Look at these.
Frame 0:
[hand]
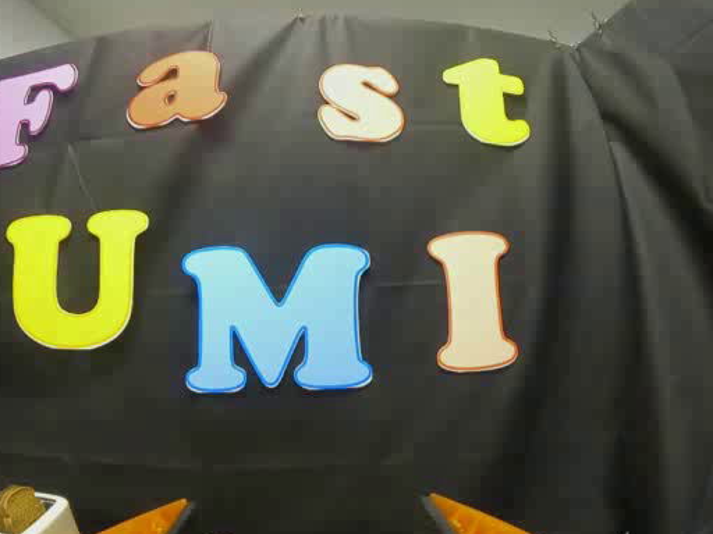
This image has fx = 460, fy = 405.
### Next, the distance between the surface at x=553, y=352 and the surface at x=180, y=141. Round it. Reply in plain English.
Somewhere around 0.90 m.

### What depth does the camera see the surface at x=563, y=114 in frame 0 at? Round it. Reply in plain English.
0.97 m or so.

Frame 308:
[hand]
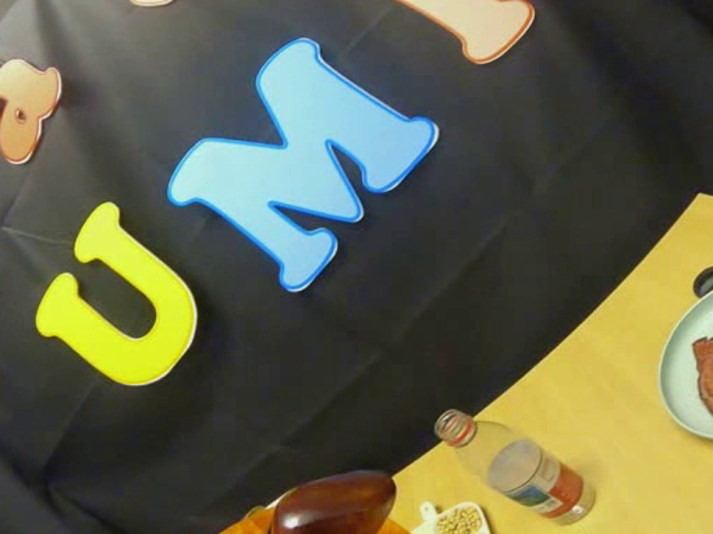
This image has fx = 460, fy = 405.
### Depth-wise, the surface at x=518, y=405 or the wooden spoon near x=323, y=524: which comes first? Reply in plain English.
That would be the wooden spoon near x=323, y=524.

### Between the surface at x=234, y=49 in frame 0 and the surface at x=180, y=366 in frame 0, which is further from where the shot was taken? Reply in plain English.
Looks like the surface at x=234, y=49 in frame 0.

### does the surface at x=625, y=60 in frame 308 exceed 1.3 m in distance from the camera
No.

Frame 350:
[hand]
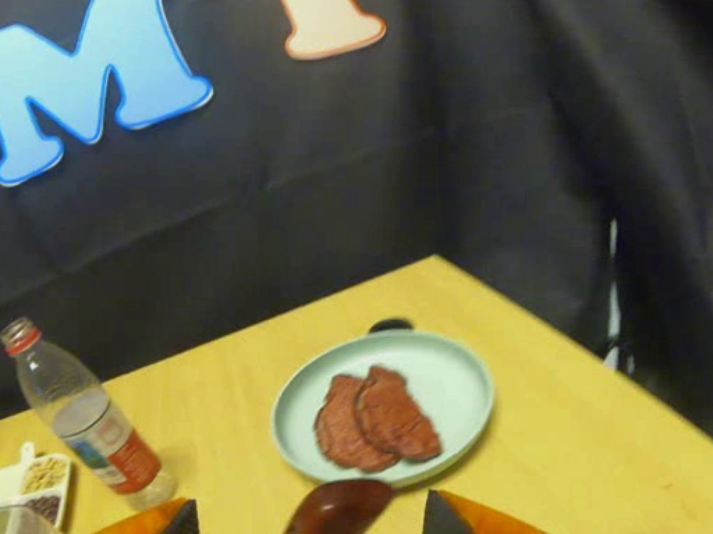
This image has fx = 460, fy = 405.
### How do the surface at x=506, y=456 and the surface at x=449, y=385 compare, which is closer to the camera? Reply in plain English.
I'd say the surface at x=506, y=456.

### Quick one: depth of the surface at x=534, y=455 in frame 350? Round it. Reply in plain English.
About 0.30 m from the camera.

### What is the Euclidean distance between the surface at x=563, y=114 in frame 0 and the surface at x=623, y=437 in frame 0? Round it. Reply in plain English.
It's about 0.84 m.

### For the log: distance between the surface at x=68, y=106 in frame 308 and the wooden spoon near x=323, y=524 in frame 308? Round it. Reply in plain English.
Around 0.86 m.

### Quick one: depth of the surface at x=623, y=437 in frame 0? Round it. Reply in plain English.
I'd say 0.71 m.

